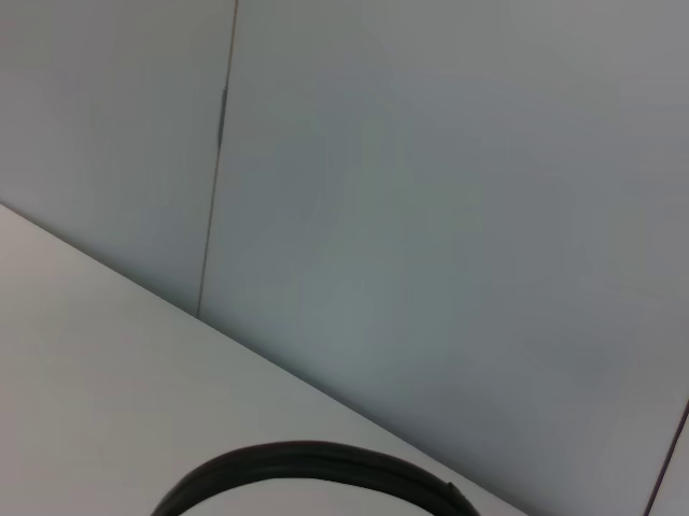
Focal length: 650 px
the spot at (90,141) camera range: 65.7 centimeters
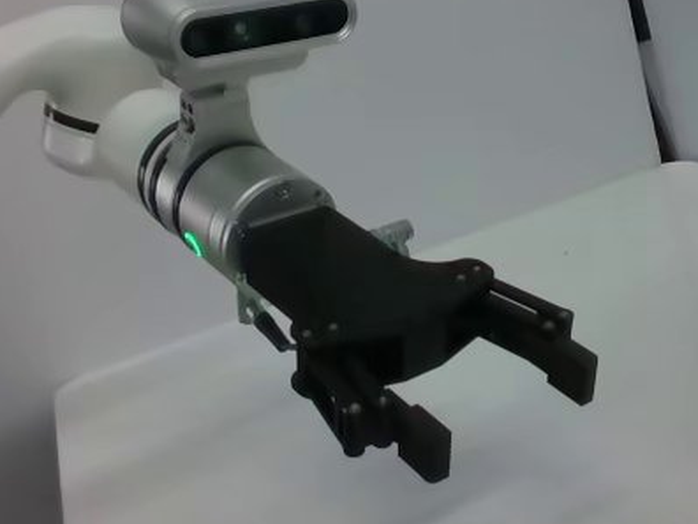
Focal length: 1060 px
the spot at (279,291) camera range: 44.3 centimeters
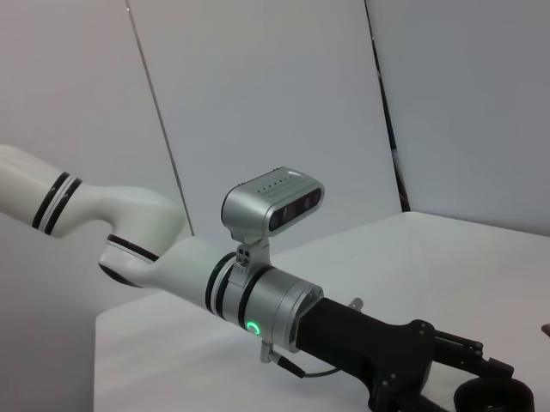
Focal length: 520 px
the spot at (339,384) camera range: 46.6 centimeters
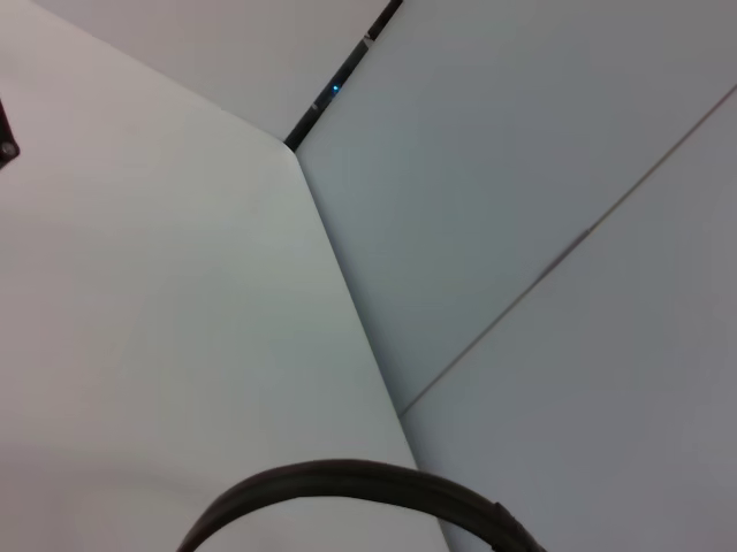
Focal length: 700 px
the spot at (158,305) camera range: 45.1 centimeters
